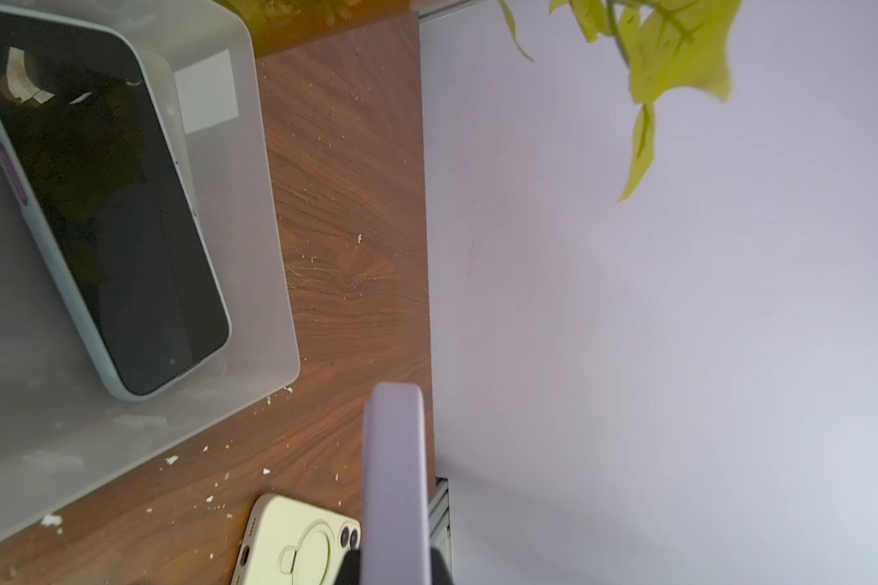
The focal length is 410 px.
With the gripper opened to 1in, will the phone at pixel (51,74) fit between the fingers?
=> no
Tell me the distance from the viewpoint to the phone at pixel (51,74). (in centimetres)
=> Close to 16.6cm.
